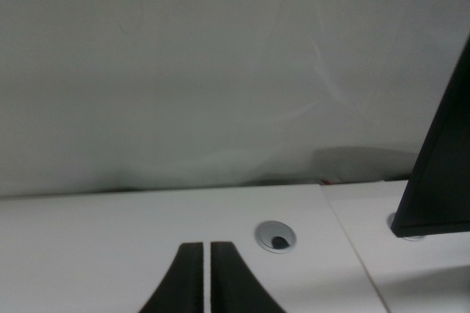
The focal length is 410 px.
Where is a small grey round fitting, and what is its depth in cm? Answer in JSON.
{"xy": [275, 234], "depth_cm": 55.5}
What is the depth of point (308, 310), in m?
0.468
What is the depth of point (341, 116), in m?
0.638
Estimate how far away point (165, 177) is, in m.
0.634
